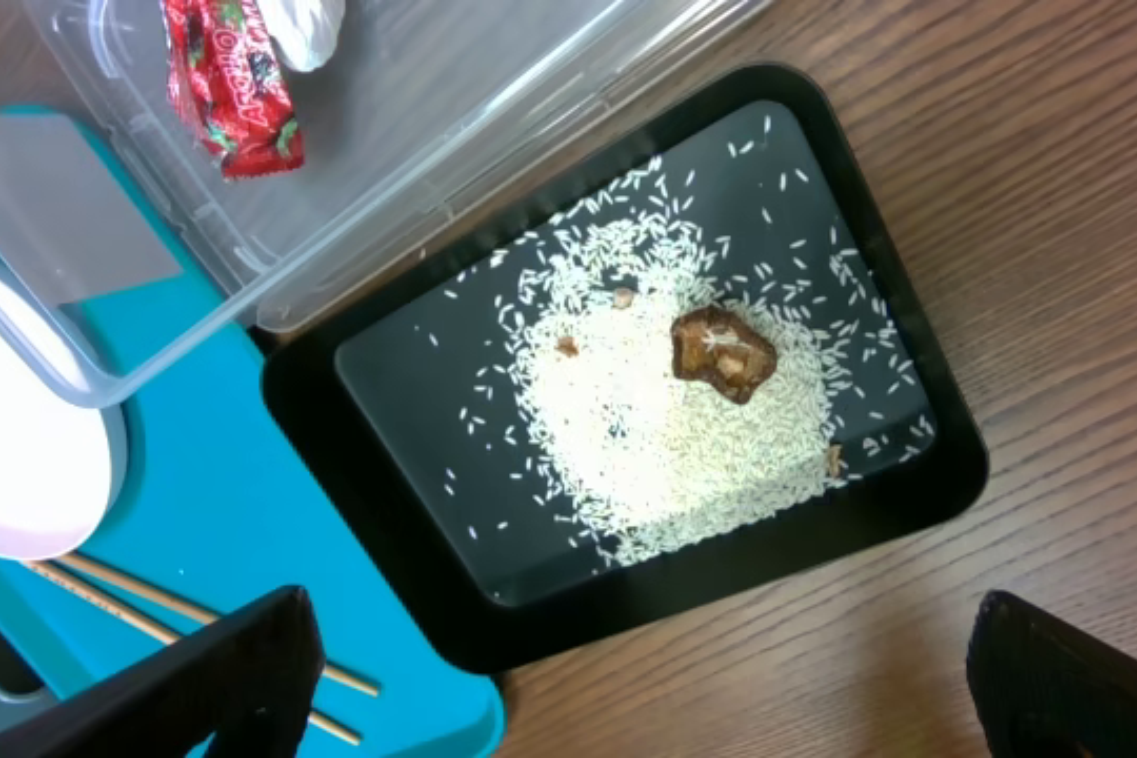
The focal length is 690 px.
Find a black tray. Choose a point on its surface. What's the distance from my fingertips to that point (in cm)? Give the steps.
Where the fingertips would meet: at (638, 627), depth ≈ 9.5 cm
Black tray: at (504, 613), depth ≈ 36.7 cm
Forward = object depth − fingertip depth = 36.7 − 9.5 = 27.2 cm
Right of the fingertips ≈ -7.3 cm
Down from the fingertips ≈ 9.3 cm
Total distance = √(forward² + right² + down²) = √(27.2² + (-7.3)² + 9.3²) = 29.7 cm
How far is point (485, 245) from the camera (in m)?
0.304
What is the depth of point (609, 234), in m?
0.293
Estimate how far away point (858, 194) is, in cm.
24.9
